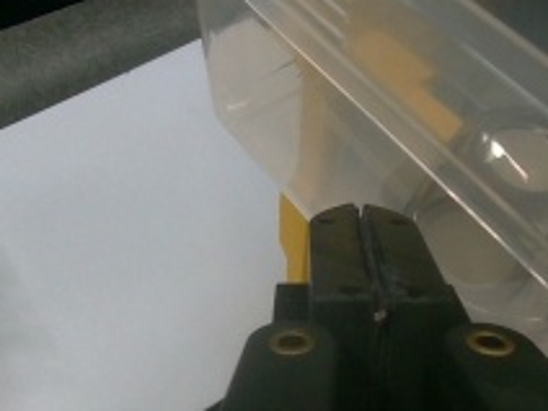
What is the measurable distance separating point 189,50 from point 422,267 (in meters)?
0.431

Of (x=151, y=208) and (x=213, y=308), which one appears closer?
(x=213, y=308)

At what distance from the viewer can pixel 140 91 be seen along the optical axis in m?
0.461

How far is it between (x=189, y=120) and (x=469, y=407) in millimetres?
400

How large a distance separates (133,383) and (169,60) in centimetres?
27.1

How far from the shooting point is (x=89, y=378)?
334 millimetres

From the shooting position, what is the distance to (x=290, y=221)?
0.282 m

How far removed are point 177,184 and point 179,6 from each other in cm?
122.2

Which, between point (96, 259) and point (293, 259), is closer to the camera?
point (293, 259)

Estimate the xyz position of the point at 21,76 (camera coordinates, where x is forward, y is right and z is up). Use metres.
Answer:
(1.389, -0.606, 0.311)

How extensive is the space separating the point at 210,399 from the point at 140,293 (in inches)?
3.29

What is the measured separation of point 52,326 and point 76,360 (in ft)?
0.093

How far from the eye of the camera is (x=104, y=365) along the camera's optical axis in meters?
0.338

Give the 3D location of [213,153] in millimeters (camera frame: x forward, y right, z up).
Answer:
(426, -45, 38)

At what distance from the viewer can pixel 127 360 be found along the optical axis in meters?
0.340

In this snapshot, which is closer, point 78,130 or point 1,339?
point 1,339

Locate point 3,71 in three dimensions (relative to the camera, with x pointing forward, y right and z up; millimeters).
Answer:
(1392, -650, 323)

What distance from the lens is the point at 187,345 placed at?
344mm

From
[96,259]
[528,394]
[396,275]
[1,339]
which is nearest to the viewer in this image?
[528,394]

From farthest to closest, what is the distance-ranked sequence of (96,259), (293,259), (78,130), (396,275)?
(78,130) → (96,259) → (293,259) → (396,275)

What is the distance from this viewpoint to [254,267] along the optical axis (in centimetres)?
37.3

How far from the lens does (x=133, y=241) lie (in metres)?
0.385

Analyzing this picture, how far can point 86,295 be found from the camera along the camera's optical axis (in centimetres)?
36.3
